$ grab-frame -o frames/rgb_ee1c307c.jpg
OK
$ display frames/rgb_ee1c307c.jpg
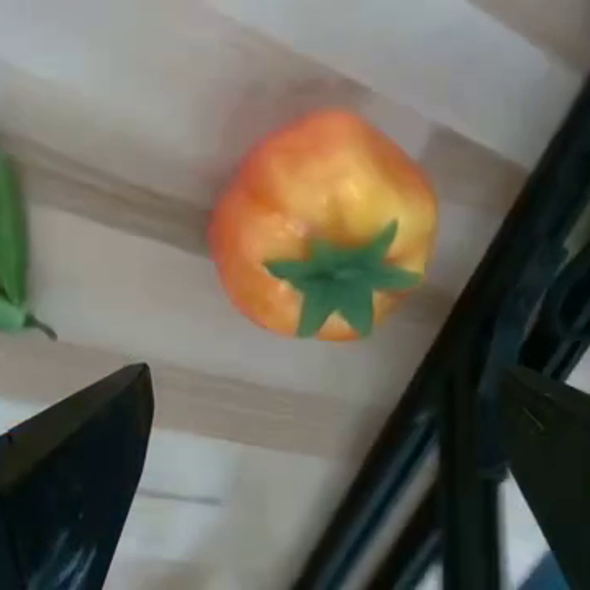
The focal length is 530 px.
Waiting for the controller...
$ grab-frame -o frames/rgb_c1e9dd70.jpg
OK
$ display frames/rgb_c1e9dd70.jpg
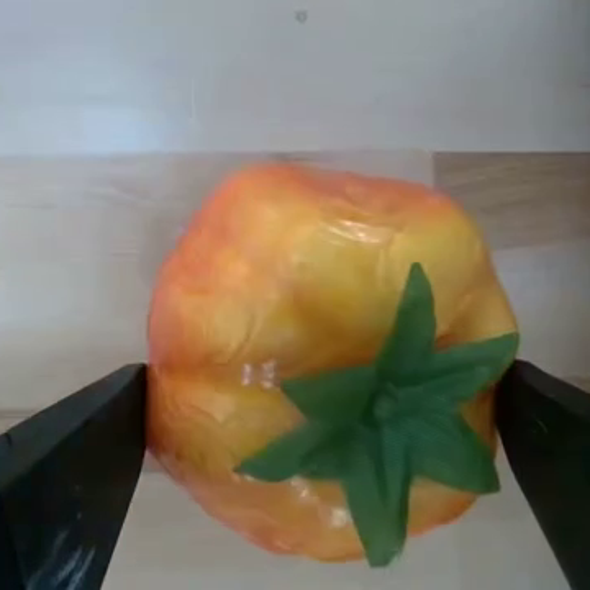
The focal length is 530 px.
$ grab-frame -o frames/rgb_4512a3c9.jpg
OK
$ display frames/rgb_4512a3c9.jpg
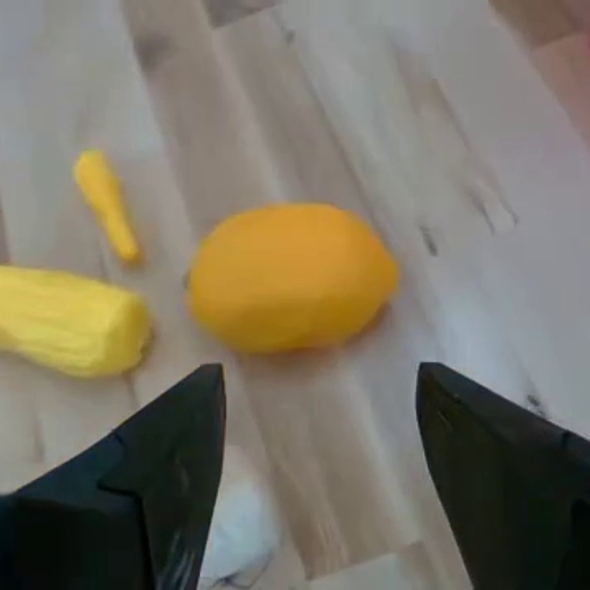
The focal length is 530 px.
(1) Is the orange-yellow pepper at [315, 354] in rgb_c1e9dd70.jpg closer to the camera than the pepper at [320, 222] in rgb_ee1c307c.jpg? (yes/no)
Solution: yes
